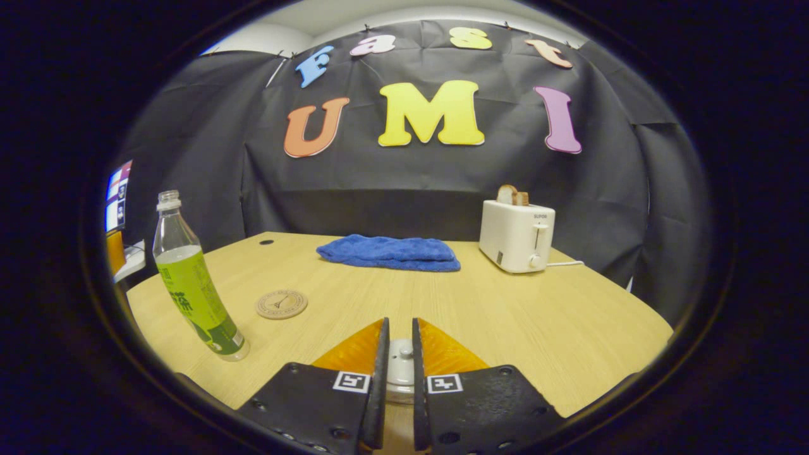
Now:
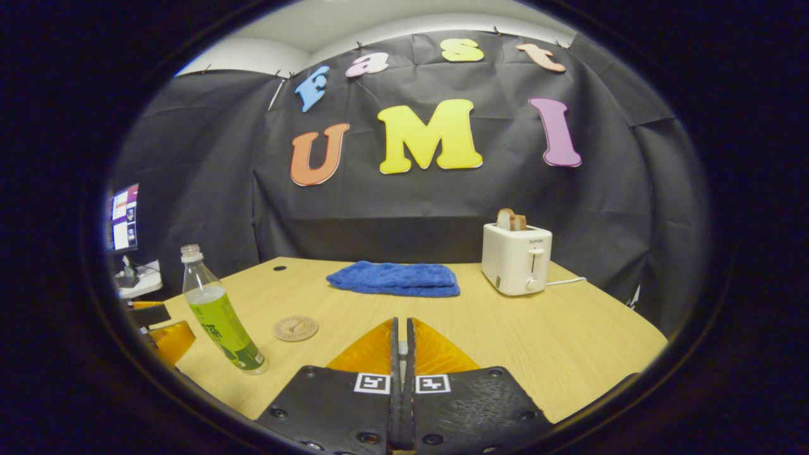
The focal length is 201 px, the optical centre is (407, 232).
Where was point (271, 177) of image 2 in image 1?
[263, 149]
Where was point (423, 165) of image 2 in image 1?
[424, 139]
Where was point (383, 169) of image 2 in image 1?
[381, 141]
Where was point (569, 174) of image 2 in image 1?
[569, 162]
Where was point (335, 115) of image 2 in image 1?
[336, 90]
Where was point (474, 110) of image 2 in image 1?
[479, 92]
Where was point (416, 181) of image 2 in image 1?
[415, 155]
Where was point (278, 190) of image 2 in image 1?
[269, 162]
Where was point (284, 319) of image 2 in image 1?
[268, 293]
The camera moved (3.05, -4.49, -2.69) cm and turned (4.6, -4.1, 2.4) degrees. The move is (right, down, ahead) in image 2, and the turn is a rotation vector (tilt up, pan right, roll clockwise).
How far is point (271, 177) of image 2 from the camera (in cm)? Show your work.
Match in image 1: (263, 149)
Lens distortion: too large to triangulate
Depth by eye: about 80.2 cm
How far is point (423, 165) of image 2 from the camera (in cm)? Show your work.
Match in image 1: (424, 139)
Lens distortion: too large to triangulate
Depth by eye: about 65.2 cm
